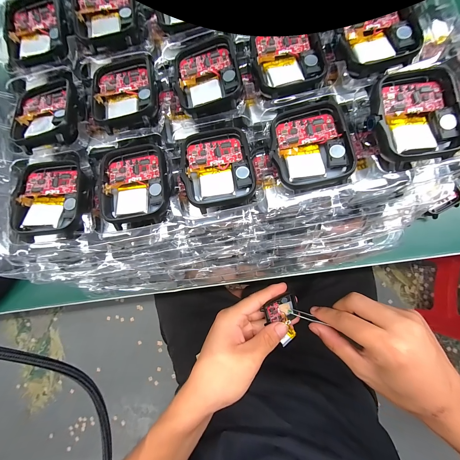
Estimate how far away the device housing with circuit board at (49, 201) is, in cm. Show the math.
Edge pixels: (49, 161), (49, 242)
Real size ≈ 4.6 cm
Size in pixels = 242 - 161 = 81 px
Focal length ≈ 200 px
Depth = focal length × real size / size in pixels = 200 × 4.6 / 81 = 11.4 cm
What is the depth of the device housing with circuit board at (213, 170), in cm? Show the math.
Edge pixels: (209, 130), (227, 208)
Real size ≈ 4.4 cm
Size in pixels = √((227 - 209)² + (208 - 130)²) = 80 px
Depth = focal length × real size / size in pixels = 200 × 4.4 / 80 = 11.0 cm
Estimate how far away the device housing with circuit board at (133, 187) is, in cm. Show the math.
Edge pixels: (134, 145), (133, 227)
Real size ≈ 4.6 cm
Size in pixels = √((134 - 133)² + (227 - 145)²) = 82 px
Depth = focal length × real size / size in pixels = 200 × 4.6 / 82 = 11.2 cm
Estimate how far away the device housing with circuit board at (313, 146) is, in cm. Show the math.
Edge pixels: (300, 106), (324, 187)
Real size ≈ 4.5 cm
Size in pixels = √((324 - 300)² + (187 - 106)²) = 84 px
Depth = focal length × real size / size in pixels = 200 × 4.5 / 84 = 10.7 cm
